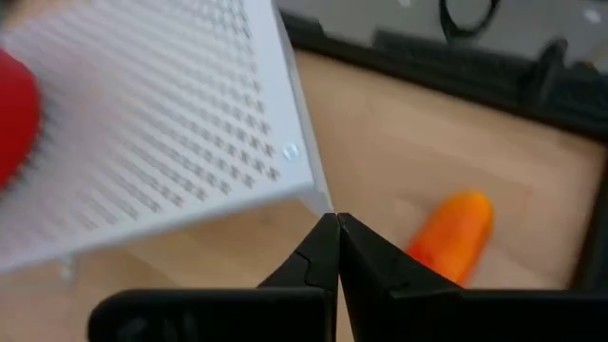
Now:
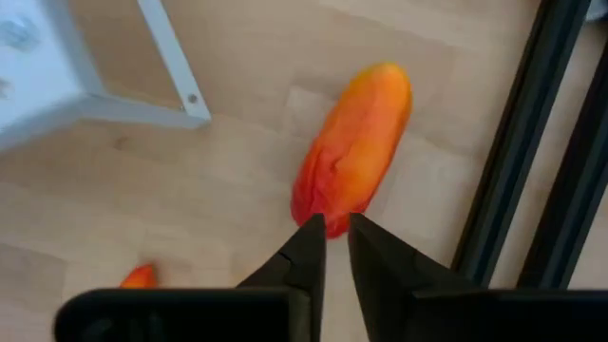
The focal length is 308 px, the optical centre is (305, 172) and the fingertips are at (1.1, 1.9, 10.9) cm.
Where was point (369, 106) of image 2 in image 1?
[459, 217]
